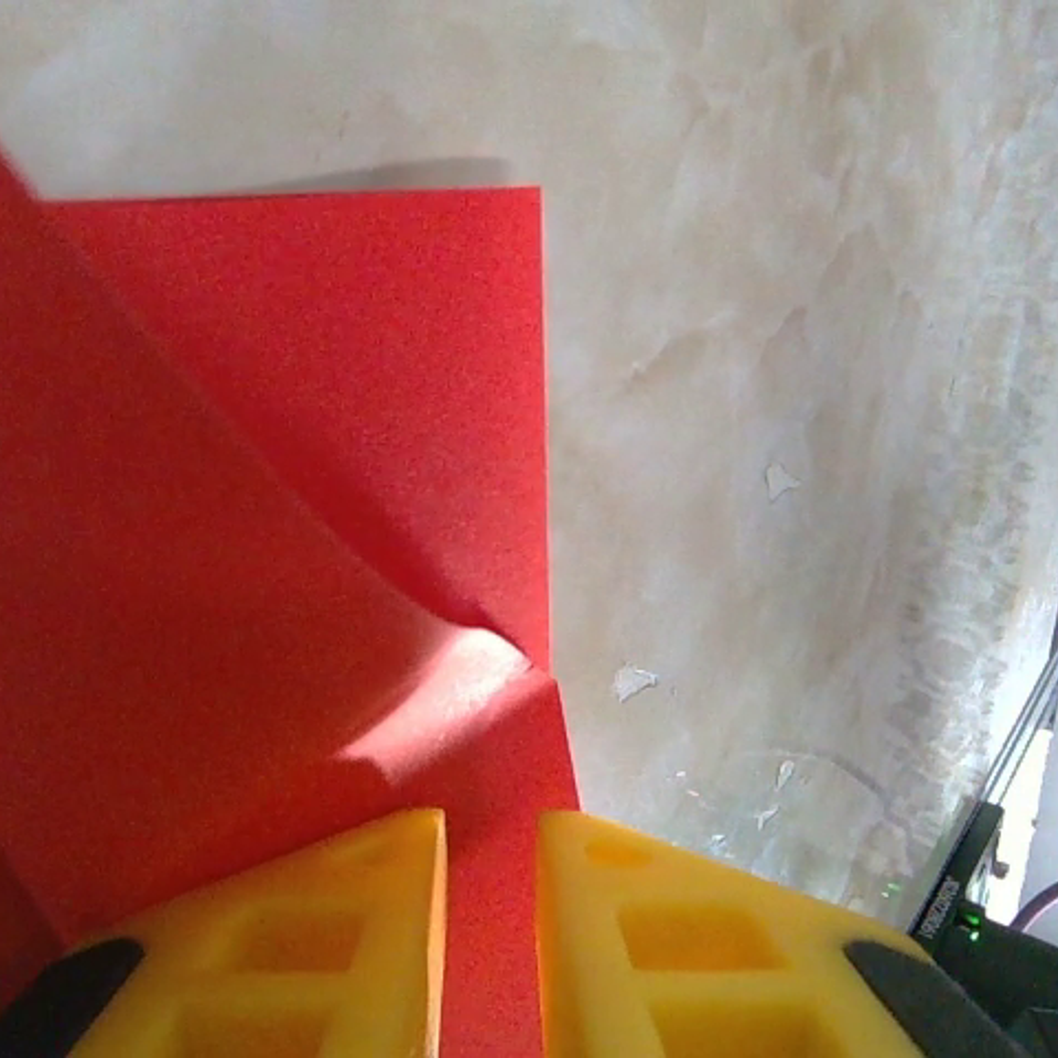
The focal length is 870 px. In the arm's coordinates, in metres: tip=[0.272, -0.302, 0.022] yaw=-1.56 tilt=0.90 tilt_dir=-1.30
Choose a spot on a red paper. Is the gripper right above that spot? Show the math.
Red paper: pixel (232, 549)
Going straight down, the gripper lands at: (454, 835)
Gap right in the image ≈ -0.025 m
Gap up in the image ≈ 0.038 m
Image right, in the arm's axes = (cos(yaw), sin(yaw)) = (cos(-1.56), sin(-1.56)) = (0.011, -1.000)
Image up, in the arm's axes = (-sin(yaw), cos(yaw)) = (1.000, 0.011)
Move = gap right · image right + gap up · image up = -0.025 · (0.011, -1.000) + 0.038 · (1.000, 0.011) = (0.038, 0.025) m
Goal = tip + move = (0.272, -0.302) + (0.038, 0.025) = (0.310, -0.277) m
Length of the move = √(0.038² + 0.025²) = 0.045 m
Lined up (within 0.02 m)? 0.045 ≥ 0.02, so no
